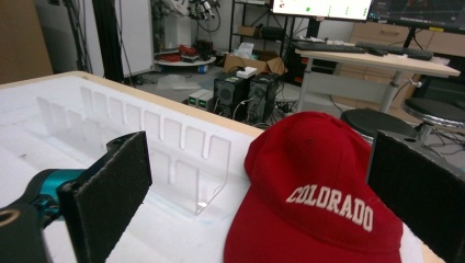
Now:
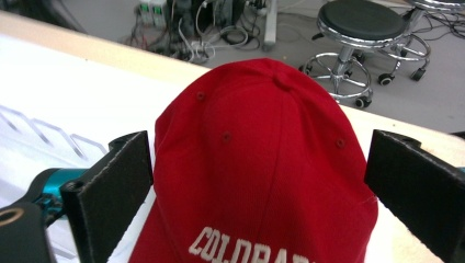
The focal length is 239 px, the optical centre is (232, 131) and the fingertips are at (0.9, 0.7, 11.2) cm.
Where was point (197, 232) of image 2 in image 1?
[291, 191]
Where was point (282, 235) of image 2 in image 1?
[348, 186]
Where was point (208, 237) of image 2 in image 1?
[300, 192]
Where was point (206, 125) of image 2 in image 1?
[293, 138]
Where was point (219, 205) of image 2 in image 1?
[307, 173]
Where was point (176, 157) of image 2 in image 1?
[270, 157]
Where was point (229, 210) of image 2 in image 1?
[315, 173]
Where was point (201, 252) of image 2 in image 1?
[295, 200]
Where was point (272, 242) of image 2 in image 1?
[342, 190]
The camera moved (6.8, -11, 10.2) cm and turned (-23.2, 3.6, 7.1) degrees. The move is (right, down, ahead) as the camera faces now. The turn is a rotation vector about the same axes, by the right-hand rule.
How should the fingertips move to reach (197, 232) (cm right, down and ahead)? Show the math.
Same point in image 1: (291, 191)
Lens distortion: small
Without the rotation = (291, 191) rotated by (23.2, -3.6, -7.1) degrees = (275, 86)
Shift in y = 86 - 232 = -146 px
Pixels from centre = 86 - 131 = -45 px
Depth = (focal length × move down - pixels from centre × move ahead) / shift = (239 × (-11) - (-45) × 10.2) / (-146) = (-2629 - (-459)) / (-146) = -2170 / (-146) = 14.9 cm
Right of the camera = (x - centre x) × depth / focal length = (197 - 232) × 14.9 / 239 = -2.2 cm
Down from the camera = (y - centre y) × depth / focal length = (232 - 131) × 14.9 / 239 = 6.3 cm
Offset = (right, down, depth) - fingertips = (-2.2, 6.3, 14.9) - (0.9, 0.7, 11.2) = (-3.1, 5.6, 3.7) cm
If I closed now, would that point be between the fingertips? no
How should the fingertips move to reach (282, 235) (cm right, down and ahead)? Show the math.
Same point in image 1: (348, 186)
Lens distortion: small
Without the rotation = (348, 186) rotated by (23.2, -3.6, -7.1) degrees = (330, 74)
Shift in y = 74 - 235 = -161 px
Pixels from centre = 74 - 131 = -57 px
Depth = (focal length × move down - pixels from centre × move ahead) / shift = (239 × (-11) - (-57) × 10.2) / (-161) = (-2629 - (-581.4)) / (-161) = -2047.6 / (-161) = 12.7 cm
Right of the camera = (x - centre x) × depth / focal length = (282 - 232) × 12.7 / 239 = 2.7 cm
Down from the camera = (y - centre y) × depth / focal length = (235 - 131) × 12.7 / 239 = 5.5 cm
Offset = (right, down, depth) - fingertips = (2.7, 5.5, 12.7) - (0.9, 0.7, 11.2) = (1.8, 4.8, 1.5) cm
If I closed now, would that point be between the fingertips? no
